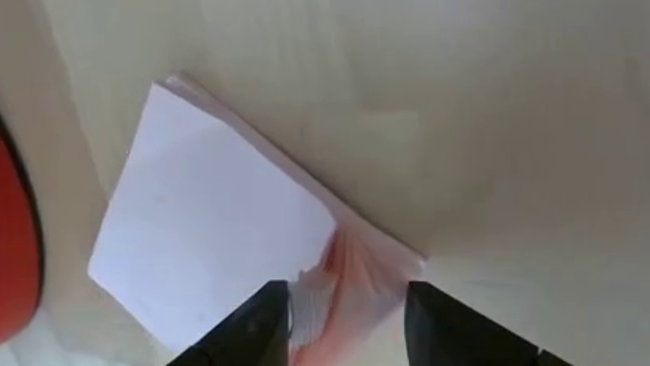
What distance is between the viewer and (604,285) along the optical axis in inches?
4.09

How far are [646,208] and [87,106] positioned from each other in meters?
0.13

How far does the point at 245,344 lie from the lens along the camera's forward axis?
73 mm

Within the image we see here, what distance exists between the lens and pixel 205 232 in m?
0.13

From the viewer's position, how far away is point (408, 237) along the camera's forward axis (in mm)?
114

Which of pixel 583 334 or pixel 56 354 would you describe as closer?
pixel 583 334

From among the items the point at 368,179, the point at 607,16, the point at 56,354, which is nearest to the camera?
the point at 607,16

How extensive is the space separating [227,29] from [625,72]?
0.249ft

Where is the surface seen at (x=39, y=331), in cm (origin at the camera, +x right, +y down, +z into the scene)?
(-10.2, 5.3, 17.3)

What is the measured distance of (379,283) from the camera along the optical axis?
0.387 ft

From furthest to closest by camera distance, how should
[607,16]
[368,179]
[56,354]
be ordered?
[56,354] → [368,179] → [607,16]

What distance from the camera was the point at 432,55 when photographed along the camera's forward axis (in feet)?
0.33

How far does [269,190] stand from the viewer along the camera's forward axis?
120mm

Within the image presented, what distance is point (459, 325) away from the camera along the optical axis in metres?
0.08

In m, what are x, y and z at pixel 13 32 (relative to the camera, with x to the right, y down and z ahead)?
(-0.083, -0.040, 0.133)

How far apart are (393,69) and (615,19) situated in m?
0.04

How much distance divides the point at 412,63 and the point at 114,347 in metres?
0.13

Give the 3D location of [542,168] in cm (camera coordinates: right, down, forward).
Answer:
(4.1, -0.3, 10.1)

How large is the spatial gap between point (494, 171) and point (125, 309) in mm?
115

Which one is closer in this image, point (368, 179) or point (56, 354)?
point (368, 179)

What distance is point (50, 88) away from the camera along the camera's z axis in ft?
0.44

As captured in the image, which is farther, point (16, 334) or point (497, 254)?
point (16, 334)

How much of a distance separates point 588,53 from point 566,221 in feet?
0.10
